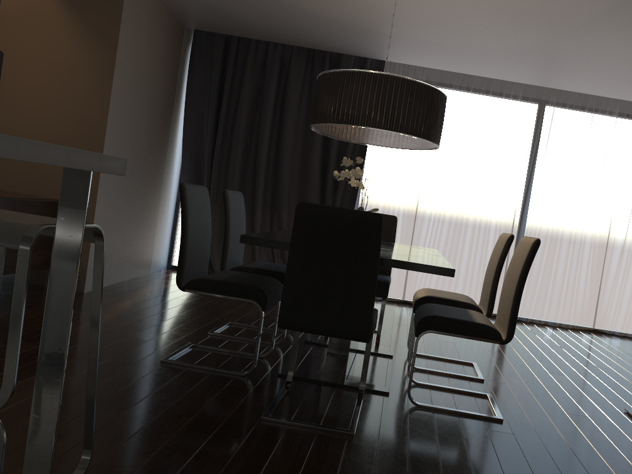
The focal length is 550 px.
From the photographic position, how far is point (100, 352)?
10.2ft

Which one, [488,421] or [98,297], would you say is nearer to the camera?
[98,297]

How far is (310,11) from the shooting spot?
14.8 ft

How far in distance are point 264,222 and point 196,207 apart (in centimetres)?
283

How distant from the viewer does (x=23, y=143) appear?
1.06 metres

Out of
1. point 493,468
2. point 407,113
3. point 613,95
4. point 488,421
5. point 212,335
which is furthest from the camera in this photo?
point 613,95

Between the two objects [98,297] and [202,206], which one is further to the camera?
[202,206]

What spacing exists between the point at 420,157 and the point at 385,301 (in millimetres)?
2514

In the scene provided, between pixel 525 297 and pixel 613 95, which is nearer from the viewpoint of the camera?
pixel 613 95

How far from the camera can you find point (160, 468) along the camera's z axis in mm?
1938

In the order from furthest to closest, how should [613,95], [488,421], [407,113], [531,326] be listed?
[531,326], [613,95], [407,113], [488,421]

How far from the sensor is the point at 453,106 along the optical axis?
5901 millimetres

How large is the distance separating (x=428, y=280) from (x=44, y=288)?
12.1 feet

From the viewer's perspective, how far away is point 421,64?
214 inches

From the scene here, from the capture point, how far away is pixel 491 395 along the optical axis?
3128mm

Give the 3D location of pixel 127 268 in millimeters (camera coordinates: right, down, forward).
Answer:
(-1704, 282, 5246)

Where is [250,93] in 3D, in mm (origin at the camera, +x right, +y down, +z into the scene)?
(-677, -1509, 5877)

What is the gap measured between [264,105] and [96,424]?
13.7 feet

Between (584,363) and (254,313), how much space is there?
2746 mm

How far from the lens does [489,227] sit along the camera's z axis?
601 centimetres

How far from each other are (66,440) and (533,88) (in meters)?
5.57

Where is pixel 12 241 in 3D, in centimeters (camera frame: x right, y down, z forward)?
(-76, 1, 147)

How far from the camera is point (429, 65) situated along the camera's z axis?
5.41 meters
